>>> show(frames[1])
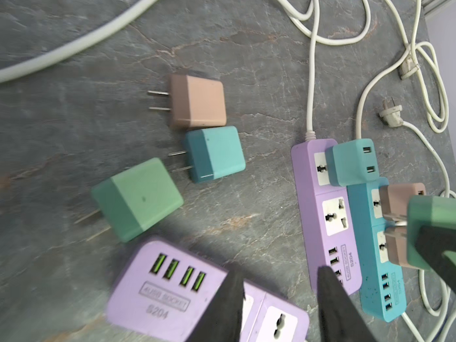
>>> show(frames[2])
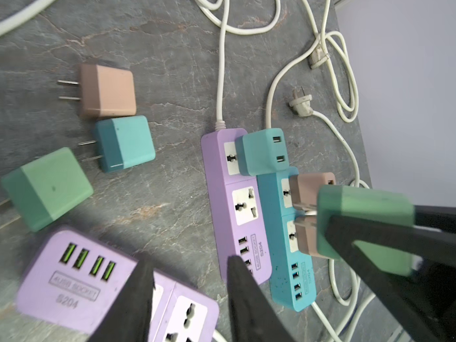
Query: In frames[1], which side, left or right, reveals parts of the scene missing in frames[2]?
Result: Left
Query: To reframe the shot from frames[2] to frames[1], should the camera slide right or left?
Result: Left
